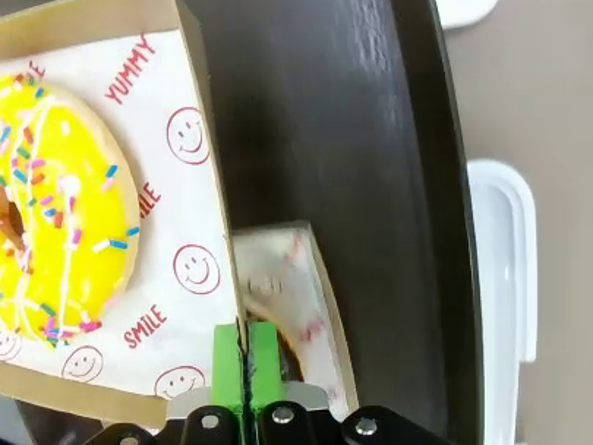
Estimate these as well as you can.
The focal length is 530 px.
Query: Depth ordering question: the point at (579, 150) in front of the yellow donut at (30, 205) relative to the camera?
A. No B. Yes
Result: A
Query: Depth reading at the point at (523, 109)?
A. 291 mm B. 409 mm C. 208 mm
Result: B
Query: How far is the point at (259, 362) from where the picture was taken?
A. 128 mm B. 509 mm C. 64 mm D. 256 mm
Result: A
